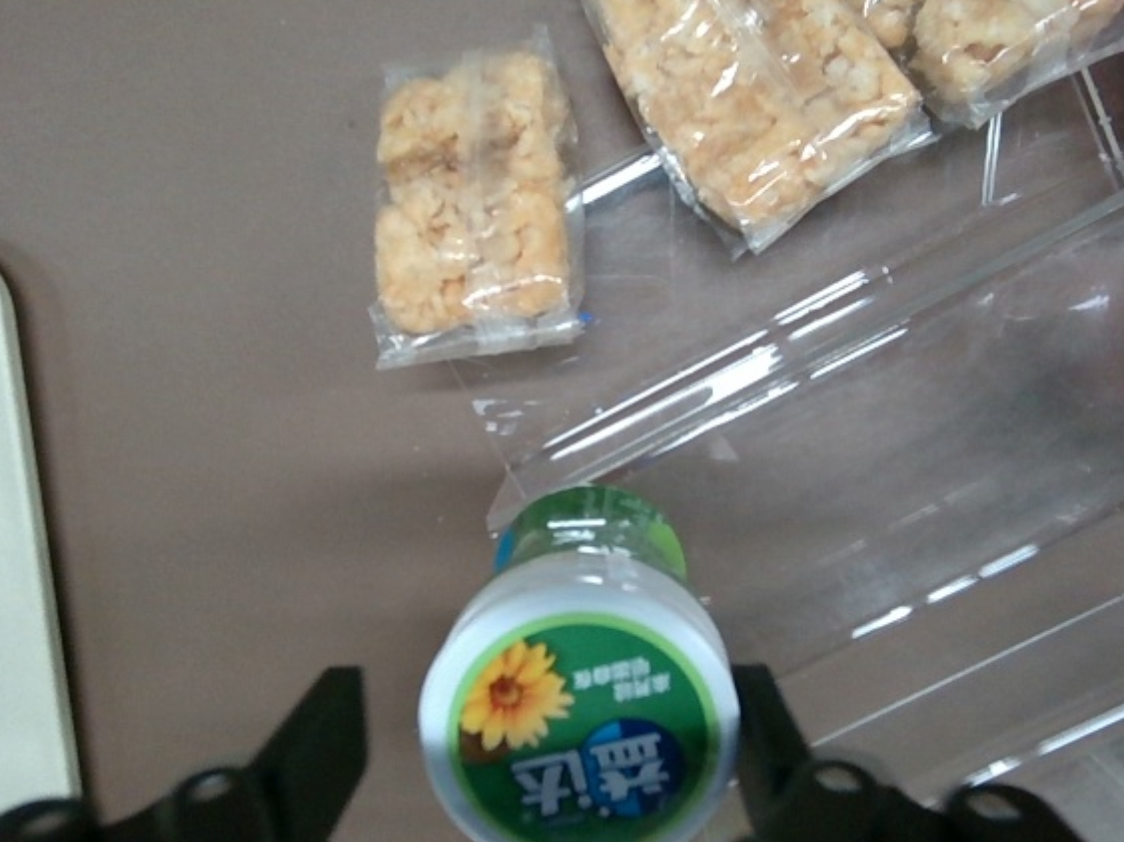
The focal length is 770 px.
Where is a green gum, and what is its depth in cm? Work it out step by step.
Position in the image: (579, 711)
Endpoints: (459, 617), (731, 769)
Size in pixels = √((731 - 459)² + (769 - 617)²) = 312 px
True size ≈ 5.4 cm
Depth = focal length × true size / size in pixels = 770 × 5.4 / 312 = 13.3 cm
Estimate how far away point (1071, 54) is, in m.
0.225
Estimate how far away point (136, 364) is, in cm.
29.6
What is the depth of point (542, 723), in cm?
13.3
